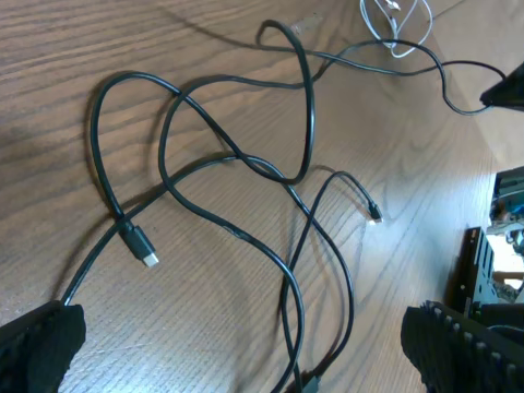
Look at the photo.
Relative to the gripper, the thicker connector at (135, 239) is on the left.
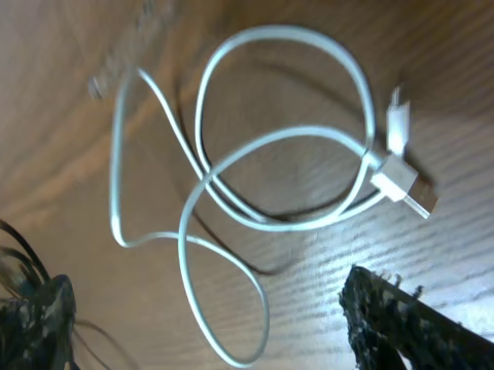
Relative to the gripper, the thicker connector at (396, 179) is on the right.
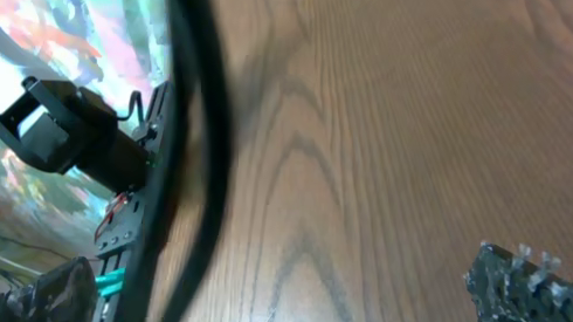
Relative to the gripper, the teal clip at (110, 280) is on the left.
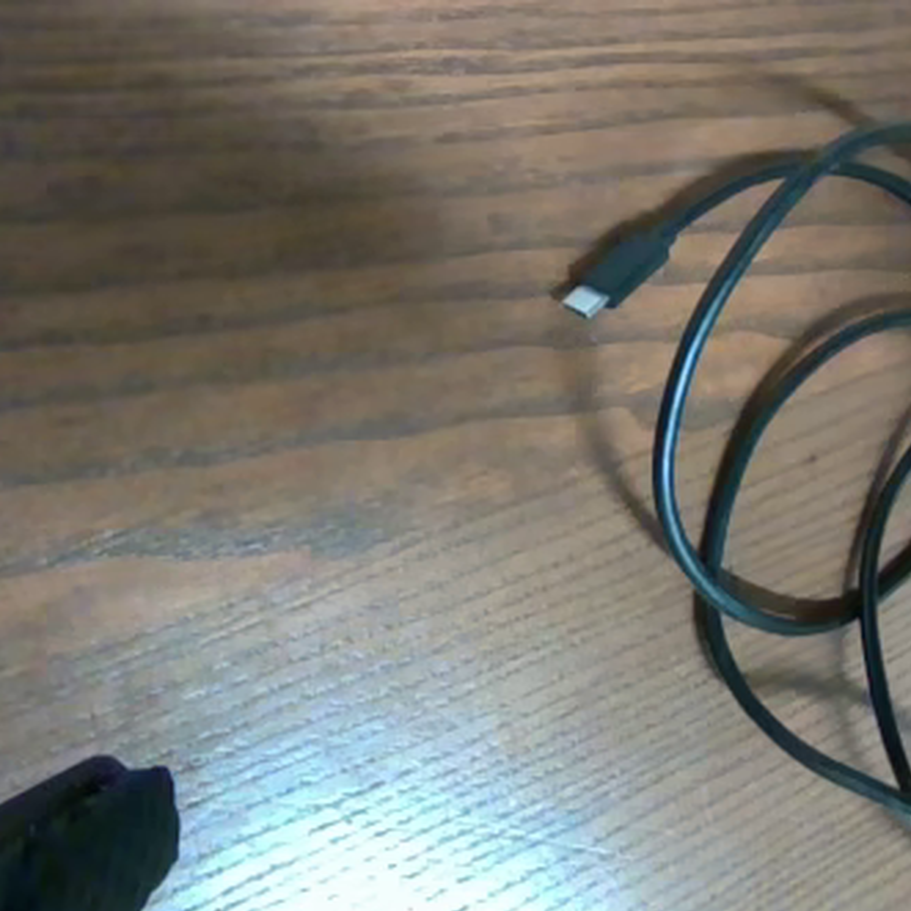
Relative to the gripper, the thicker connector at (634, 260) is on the right.
